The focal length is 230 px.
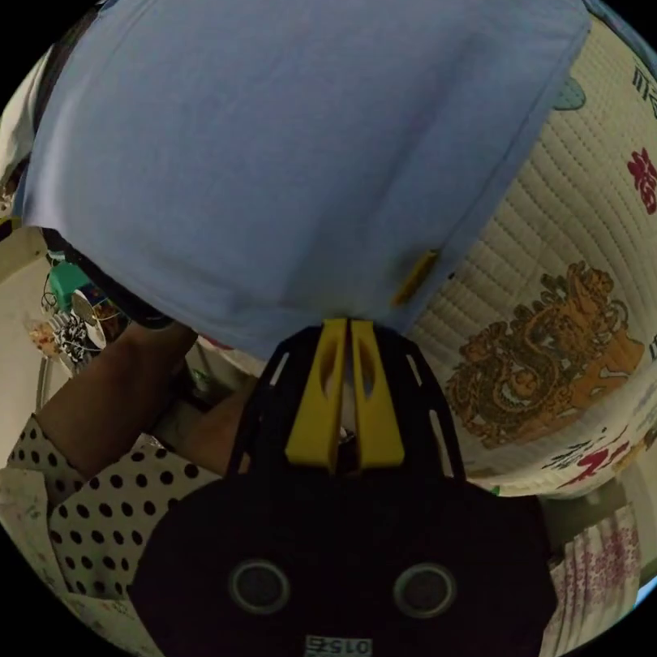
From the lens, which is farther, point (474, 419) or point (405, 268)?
point (474, 419)

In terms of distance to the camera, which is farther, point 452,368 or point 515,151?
point 452,368

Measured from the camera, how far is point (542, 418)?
13.0 centimetres

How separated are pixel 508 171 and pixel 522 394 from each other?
0.516ft

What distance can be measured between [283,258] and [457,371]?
0.14 metres

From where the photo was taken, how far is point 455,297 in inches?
4.89

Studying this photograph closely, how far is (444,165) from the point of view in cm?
7.8

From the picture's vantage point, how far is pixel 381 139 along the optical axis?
0.252 ft

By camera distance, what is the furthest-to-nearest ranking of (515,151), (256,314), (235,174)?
(256,314), (235,174), (515,151)

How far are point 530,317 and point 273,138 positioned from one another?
0.18 m

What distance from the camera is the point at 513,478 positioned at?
0.713 ft

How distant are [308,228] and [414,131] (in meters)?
0.07

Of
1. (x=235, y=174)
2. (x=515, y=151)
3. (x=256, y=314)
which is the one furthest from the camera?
(x=256, y=314)

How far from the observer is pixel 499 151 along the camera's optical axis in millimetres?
63

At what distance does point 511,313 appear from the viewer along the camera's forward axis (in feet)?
0.37

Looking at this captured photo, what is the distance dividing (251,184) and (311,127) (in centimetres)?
4.1

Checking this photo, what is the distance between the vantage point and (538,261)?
93 millimetres

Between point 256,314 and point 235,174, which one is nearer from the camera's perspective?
point 235,174

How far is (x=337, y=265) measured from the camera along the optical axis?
120mm

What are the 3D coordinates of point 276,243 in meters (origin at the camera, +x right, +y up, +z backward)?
(-0.028, 0.045, -0.115)

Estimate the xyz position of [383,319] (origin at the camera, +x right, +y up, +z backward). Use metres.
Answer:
(0.033, 0.006, -0.133)

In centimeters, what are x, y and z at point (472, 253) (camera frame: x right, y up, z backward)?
(8.0, 4.2, -10.6)

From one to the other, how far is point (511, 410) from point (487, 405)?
23mm
